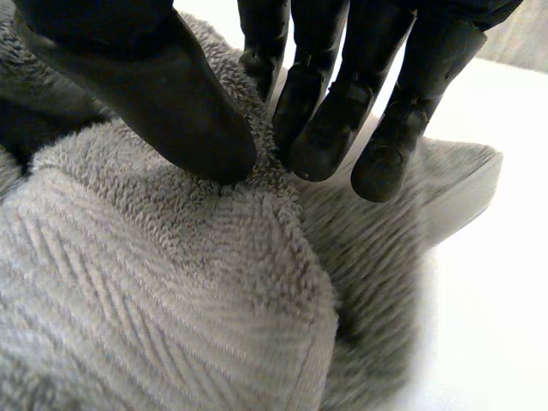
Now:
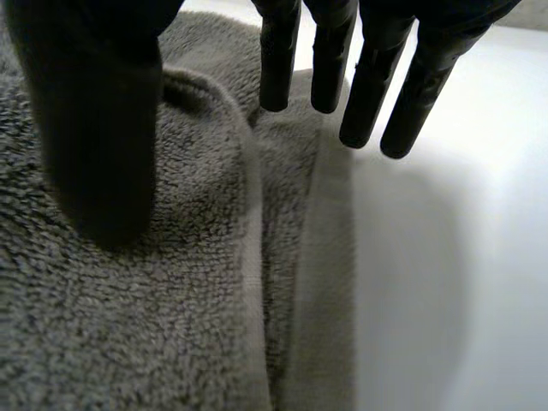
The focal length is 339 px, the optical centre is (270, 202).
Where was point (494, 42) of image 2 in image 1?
out of view
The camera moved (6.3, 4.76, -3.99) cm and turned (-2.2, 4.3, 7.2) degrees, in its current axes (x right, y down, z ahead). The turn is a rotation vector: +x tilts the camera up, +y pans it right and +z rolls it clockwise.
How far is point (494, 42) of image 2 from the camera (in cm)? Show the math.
Same point in image 1: out of view, so can't triangulate
Depth: about 43.6 cm
